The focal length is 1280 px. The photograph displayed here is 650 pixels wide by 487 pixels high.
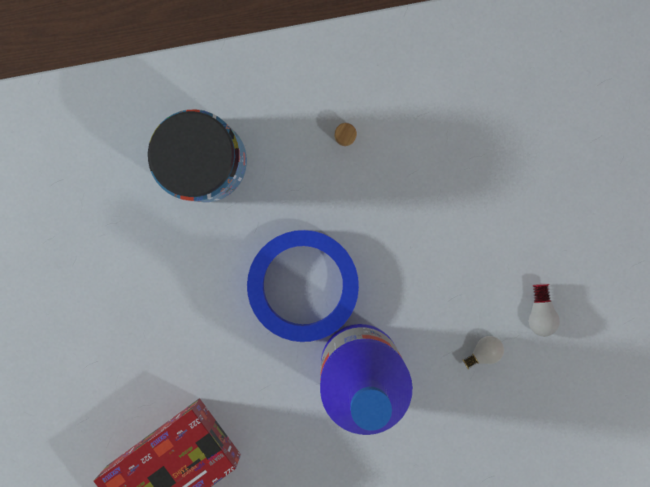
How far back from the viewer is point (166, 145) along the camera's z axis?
109.6cm

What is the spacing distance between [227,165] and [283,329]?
193 mm

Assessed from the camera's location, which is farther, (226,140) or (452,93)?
(452,93)

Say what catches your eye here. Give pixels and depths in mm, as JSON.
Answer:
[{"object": "bulb", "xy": [543, 312], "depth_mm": 1207}]

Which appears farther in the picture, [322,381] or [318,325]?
[318,325]

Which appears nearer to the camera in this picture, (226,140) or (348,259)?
(226,140)

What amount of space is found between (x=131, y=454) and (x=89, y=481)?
0.10 meters

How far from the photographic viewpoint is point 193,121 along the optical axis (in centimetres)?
109.5

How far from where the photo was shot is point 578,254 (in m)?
1.23

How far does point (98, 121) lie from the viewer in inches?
48.40

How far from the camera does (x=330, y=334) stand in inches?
47.62

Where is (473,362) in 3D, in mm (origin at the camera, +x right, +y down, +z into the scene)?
(141, 113, 1217)

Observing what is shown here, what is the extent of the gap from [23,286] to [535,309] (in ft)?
1.61

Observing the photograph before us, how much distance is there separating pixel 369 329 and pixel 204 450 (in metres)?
0.19

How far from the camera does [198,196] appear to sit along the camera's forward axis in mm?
1098

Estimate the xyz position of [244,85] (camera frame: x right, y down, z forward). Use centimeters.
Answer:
(-7.8, -15.2, 122.9)

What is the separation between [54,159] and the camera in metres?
1.23

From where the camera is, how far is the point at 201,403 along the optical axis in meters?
1.22
